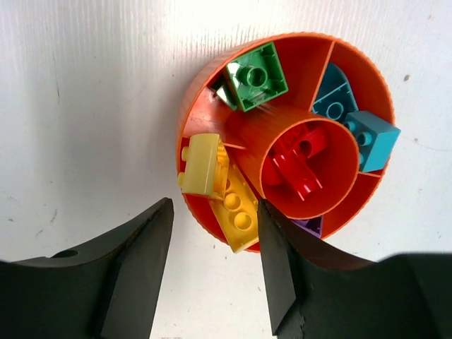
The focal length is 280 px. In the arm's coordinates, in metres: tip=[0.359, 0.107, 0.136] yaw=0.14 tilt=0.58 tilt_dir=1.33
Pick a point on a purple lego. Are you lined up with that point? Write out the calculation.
Purple lego: pixel (311, 225)
Going straight down, the gripper lands at: (213, 202)
Error right in the picture ≈ 0.070 m
Error up in the picture ≈ -0.030 m
Picture right, in the arm's axes = (cos(yaw), sin(yaw)) = (cos(0.14), sin(0.14)) = (0.990, 0.140)
Picture up, in the arm's axes = (-sin(yaw), cos(yaw)) = (-0.140, 0.990)
Move = error right × picture right + error up × picture up = 0.070 × (0.990, 0.140) + (-0.030) × (-0.140, 0.990) = (0.073, -0.020) m
New position = tip + move = (0.359, 0.107) + (0.073, -0.020) = (0.432, 0.087) m
Distance to move = √(0.073² + (-0.020)²) = 0.076 m
Lined up (within 0.02 m)? 0.076 ≥ 0.02, so no
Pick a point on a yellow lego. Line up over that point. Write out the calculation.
Yellow lego: pixel (205, 176)
Going straight down, the gripper lands at: (213, 202)
Error right in the picture ≈ -0.005 m
Error up in the picture ≈ 0.017 m
Picture right, in the arm's axes = (cos(yaw), sin(yaw)) = (cos(0.14), sin(0.14)) = (0.990, 0.140)
Picture up, in the arm's axes = (-sin(yaw), cos(yaw)) = (-0.140, 0.990)
Move = error right × picture right + error up × picture up = -0.005 × (0.990, 0.140) + 0.017 × (-0.140, 0.990) = (-0.007, 0.016) m
New position = tip + move = (0.359, 0.107) + (-0.007, 0.016) = (0.352, 0.123) m
Distance to move = √((-0.007)² + 0.016²) = 0.017 m
Lined up before the move (within 0.02 m)? 0.017 < 0.02, so yes
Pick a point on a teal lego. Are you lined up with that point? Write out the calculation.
Teal lego: pixel (376, 135)
Going straight down, the gripper lands at: (213, 202)
Error right in the picture ≈ 0.110 m
Error up in the picture ≈ 0.030 m
Picture right, in the arm's axes = (cos(yaw), sin(yaw)) = (cos(0.14), sin(0.14)) = (0.990, 0.140)
Picture up, in the arm's axes = (-sin(yaw), cos(yaw)) = (-0.140, 0.990)
Move = error right × picture right + error up × picture up = 0.110 × (0.990, 0.140) + 0.030 × (-0.140, 0.990) = (0.105, 0.045) m
New position = tip + move = (0.359, 0.107) + (0.105, 0.045) = (0.464, 0.152) m
Distance to move = √(0.105² + 0.045²) = 0.114 m
Lined up (within 0.02 m)? 0.114 ≥ 0.02, so no
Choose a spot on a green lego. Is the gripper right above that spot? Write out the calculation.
Green lego: pixel (256, 80)
Going straight down, the gripper lands at: (213, 202)
Error right in the picture ≈ 0.035 m
Error up in the picture ≈ 0.062 m
Picture right, in the arm's axes = (cos(yaw), sin(yaw)) = (cos(0.14), sin(0.14)) = (0.990, 0.140)
Picture up, in the arm's axes = (-sin(yaw), cos(yaw)) = (-0.140, 0.990)
Move = error right × picture right + error up × picture up = 0.035 × (0.990, 0.140) + 0.062 × (-0.140, 0.990) = (0.026, 0.066) m
New position = tip + move = (0.359, 0.107) + (0.026, 0.066) = (0.385, 0.173) m
Distance to move = √(0.026² + 0.066²) = 0.071 m
Lined up (within 0.02 m)? 0.071 ≥ 0.02, so no
